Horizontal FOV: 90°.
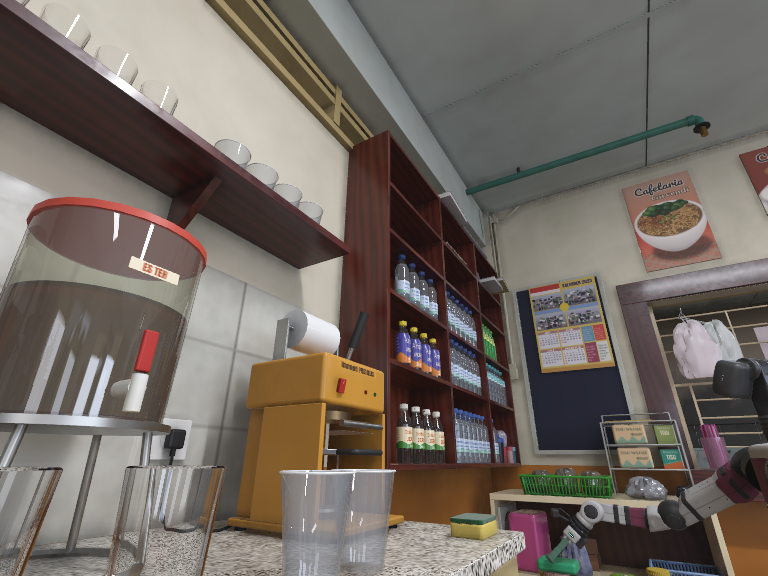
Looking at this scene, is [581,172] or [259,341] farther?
[581,172]

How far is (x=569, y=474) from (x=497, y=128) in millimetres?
2052

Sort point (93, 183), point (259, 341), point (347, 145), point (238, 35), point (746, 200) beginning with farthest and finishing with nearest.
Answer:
point (746, 200)
point (347, 145)
point (238, 35)
point (259, 341)
point (93, 183)

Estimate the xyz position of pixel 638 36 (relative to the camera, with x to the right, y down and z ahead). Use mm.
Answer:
(1263, -1248, 1911)

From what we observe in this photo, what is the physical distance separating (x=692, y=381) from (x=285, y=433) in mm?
6236

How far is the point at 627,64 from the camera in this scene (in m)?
2.05

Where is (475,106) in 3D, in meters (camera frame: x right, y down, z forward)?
(0.546, -1.082, 2.295)

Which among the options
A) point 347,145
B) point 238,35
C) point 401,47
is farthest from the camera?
point 401,47

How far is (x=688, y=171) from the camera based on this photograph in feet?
8.51

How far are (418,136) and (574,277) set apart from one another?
1478 mm

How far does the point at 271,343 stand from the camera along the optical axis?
1.15 metres

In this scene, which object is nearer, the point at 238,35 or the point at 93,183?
the point at 93,183

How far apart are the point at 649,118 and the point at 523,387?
73.86 inches

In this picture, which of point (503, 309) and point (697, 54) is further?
point (503, 309)

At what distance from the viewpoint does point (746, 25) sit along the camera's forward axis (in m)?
1.86

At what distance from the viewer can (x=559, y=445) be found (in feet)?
7.92

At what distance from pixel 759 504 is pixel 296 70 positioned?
116.80 inches

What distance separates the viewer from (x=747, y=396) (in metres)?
1.06

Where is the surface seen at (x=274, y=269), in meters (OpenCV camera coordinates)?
(-0.350, -0.059, 1.230)

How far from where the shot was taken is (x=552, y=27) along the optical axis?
187.4cm

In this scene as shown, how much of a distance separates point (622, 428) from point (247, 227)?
213.0cm

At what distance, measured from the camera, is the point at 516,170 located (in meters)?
2.80

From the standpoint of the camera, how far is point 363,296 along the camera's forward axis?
4.716 feet
